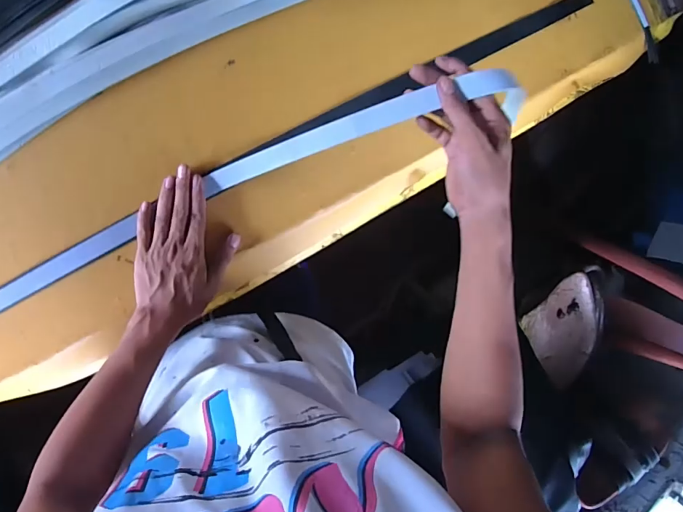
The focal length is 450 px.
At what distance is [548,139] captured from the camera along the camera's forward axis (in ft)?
4.95

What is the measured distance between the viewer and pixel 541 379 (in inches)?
39.63

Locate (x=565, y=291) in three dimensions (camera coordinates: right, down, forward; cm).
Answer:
(64.8, 9.9, 115.3)

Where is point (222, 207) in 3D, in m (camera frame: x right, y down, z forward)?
(-0.136, -0.056, 0.502)

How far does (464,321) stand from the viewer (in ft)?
1.39

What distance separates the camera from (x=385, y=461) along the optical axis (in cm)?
30.8

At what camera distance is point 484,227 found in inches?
15.49

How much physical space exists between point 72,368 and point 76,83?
358 millimetres

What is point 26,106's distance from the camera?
1.285 feet

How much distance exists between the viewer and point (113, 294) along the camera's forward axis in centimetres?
47.8

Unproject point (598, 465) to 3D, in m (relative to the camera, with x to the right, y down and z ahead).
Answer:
(0.820, 0.601, 1.074)

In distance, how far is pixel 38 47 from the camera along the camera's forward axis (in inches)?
15.01

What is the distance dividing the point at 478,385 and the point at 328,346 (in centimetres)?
21.8

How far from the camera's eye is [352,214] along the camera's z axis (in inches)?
23.27
